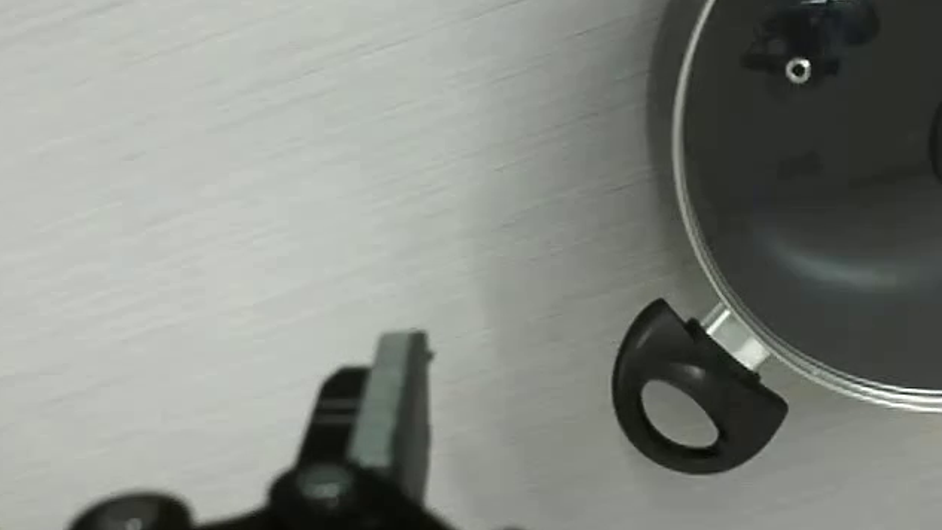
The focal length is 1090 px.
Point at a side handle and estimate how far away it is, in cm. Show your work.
Location: (744, 417)
Edge pixels: (640, 452), (726, 351)
Apparent size = √((726 − 640)² + (452 − 351)²) = 133 px
True size ≈ 6.2 cm
Distance = focal length × true size / apparent size = 1090 × 6.2 / 133 = 50.8 cm
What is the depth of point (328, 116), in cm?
56.0
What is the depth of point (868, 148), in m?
0.46
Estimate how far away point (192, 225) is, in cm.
58.3
